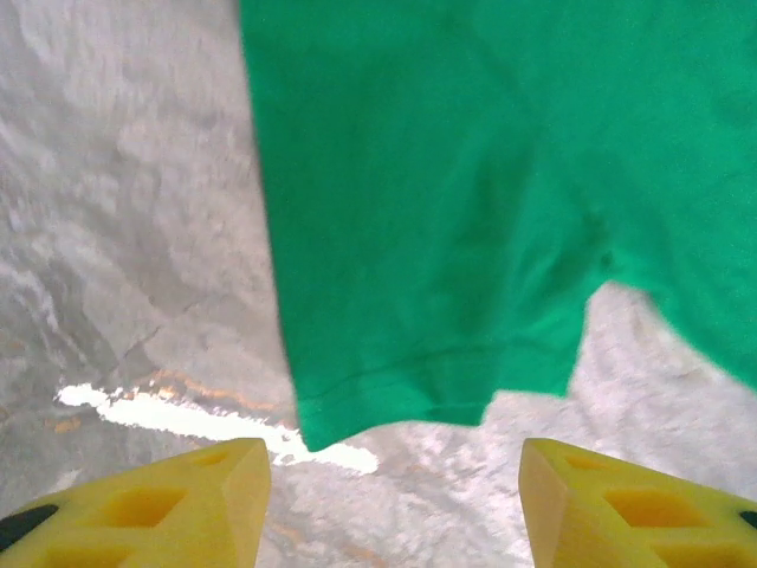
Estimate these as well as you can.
How far are the fingers' ends from the green cloth @ (479,160)? I need it in millimetres. Reply in plain English.
Answer: 127 mm, roughly.
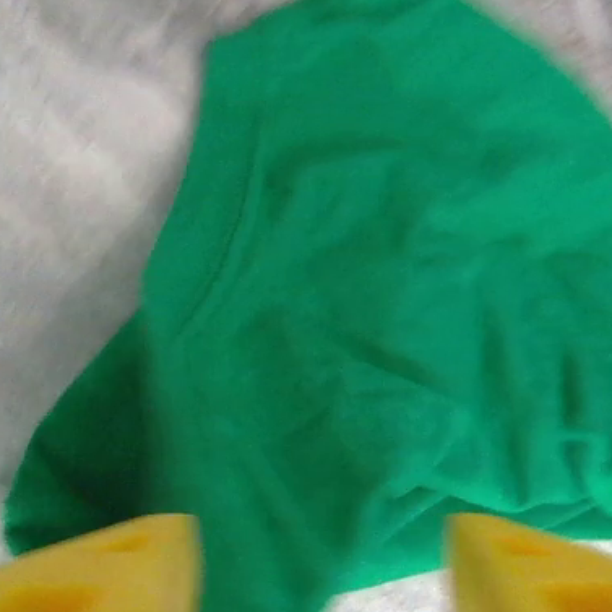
How far are the fingers' ends from the green cloth @ (424,307)? I need it in millimetres. Reply in plain English.
Answer: 169 mm, roughly.
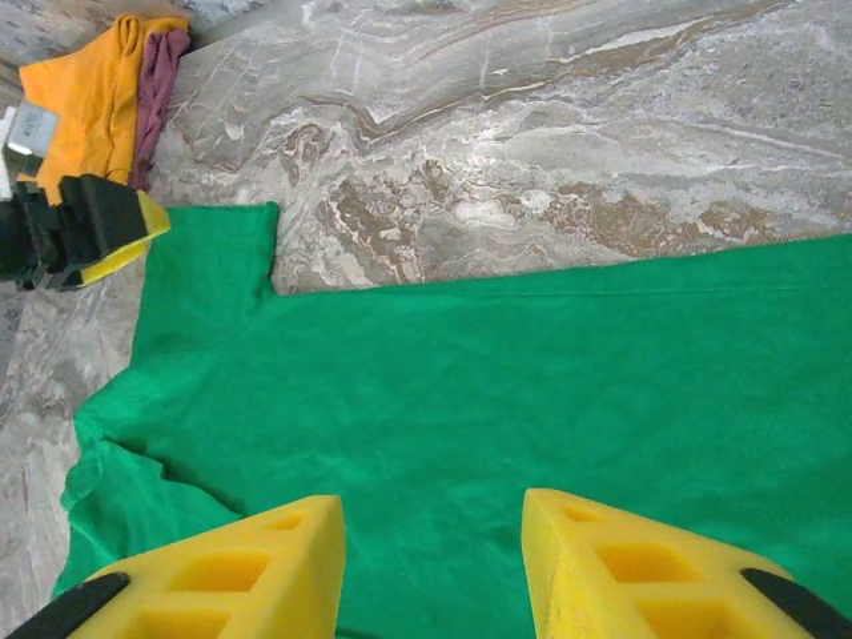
How far are the fingers' ends from the green cloth @ (672,392)? I need it in millimetres. Reply in plain English.
Answer: 160 mm, roughly.
